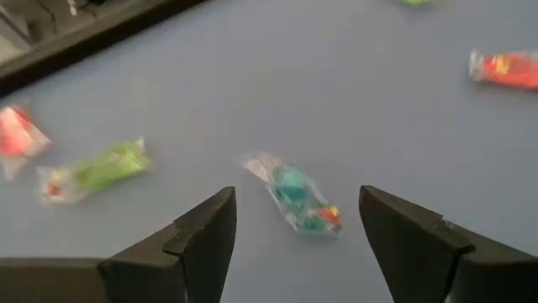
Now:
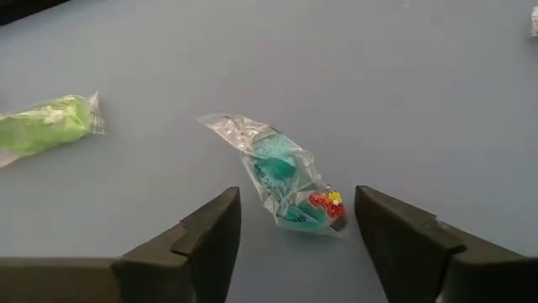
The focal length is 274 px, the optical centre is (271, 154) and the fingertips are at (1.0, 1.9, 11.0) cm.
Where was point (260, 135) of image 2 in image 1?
[277, 168]
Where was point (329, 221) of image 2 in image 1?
[331, 227]
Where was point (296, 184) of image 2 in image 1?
[307, 203]
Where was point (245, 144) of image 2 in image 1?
[269, 177]
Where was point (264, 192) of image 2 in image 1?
[284, 209]
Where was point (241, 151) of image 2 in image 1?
[267, 182]
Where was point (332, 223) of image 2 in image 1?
[333, 228]
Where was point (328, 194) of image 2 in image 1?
[329, 208]
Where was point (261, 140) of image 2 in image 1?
[279, 172]
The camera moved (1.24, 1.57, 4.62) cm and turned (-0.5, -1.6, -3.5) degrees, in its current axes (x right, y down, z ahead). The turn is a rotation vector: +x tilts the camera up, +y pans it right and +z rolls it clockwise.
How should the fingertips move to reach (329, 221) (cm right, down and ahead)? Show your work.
In image 1: (331, 227)
Lens distortion: small
Without the rotation = (331, 227) rotated by (0.5, 1.6, 3.5) degrees = (334, 229)
Shift in y = 229 − 221 = 8 px, too small to triangulate
Depth by eye ≈ 9.4 cm
Right of the camera = (x − centre x) × depth / focal length = (329 − 271) × 9.4 / 274 = 2.0 cm
Down from the camera = (y − centre y) × depth / focal length = (221 − 154) × 9.4 / 274 = 2.3 cm
Offset = (right, down, depth) − fingertips = (2.0, 2.3, 9.4) − (1.0, 1.9, 11.0) = (1.0, 0.4, -1.6) cm
Between the fingers? yes
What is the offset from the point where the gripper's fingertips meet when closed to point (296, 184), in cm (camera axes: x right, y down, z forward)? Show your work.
In image 1: (307, 203)
Lens distortion: small
Without the rotation = (307, 203) rotated by (0.5, 1.6, 3.5) degrees = (312, 203)
Shift in y = 203 − 184 = 19 px
Pixels from centre = 203 − 154 = 49 px
Depth = (focal length × move down − pixels from centre × move ahead) / shift = (274 × 1.57 − 49 × 4.62) / 19 = (430.18 − 226.38) / 19 = 203.8 / 19 = 10.7 cm
Right of the camera = (x − centre x) × depth / focal length = (296 − 271) × 10.7 / 274 = 1.0 cm
Down from the camera = (y − centre y) × depth / focal length = (184 − 154) × 10.7 / 274 = 1.2 cm
Offset = (right, down, depth) − fingertips = (1.0, 1.2, 10.7) − (1.0, 1.9, 11.0) = (0.0, -0.7, -0.3) cm
Between the fingers? yes
